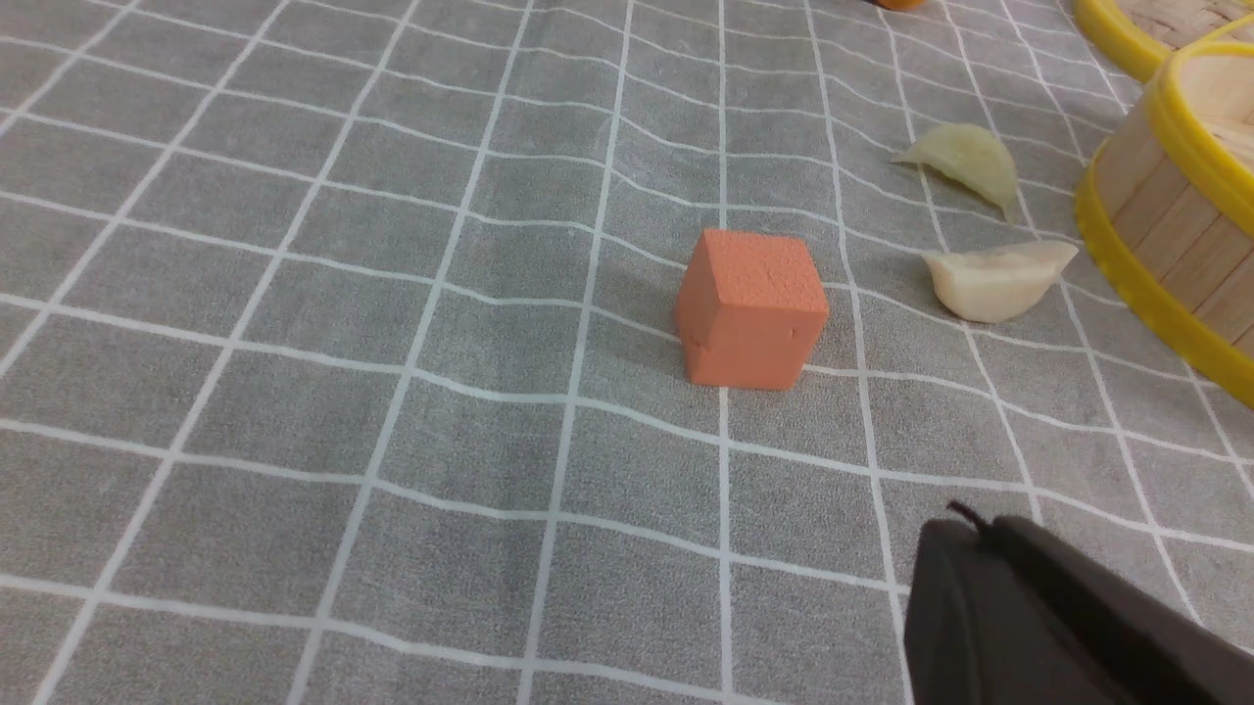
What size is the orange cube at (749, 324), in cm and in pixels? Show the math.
True size ≈ 4.8 cm
Edge pixels: (743, 388), (759, 234)
Size in the image = √((759 − 743)² + (388 − 234)²) = 155 px
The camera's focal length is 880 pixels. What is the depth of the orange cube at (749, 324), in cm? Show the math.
Depth = focal length × true size ÷ size in the image = 880 × 4.8 ÷ 155 = 27.3 cm
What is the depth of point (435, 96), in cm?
34.6
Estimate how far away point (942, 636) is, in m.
0.100
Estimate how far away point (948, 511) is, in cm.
26.2
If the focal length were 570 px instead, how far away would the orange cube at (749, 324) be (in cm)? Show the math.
Depth = focal length × true size ÷ size in the image = 570 × 4.8 ÷ 155 = 17.7 cm
